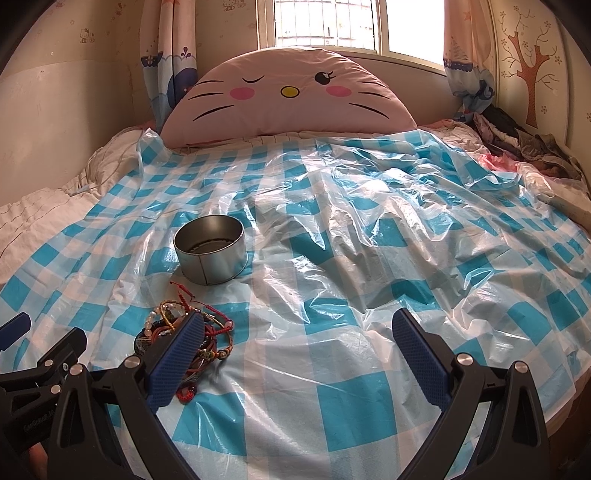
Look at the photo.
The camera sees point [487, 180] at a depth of 16.2 inches.
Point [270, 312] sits 9.3 inches from the camera.
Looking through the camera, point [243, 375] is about 6.5 inches away.
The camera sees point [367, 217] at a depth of 13.8 inches.
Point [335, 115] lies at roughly 32.5 inches from the camera.
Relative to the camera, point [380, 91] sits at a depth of 32.0 inches.
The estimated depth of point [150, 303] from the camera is 9.7 inches.
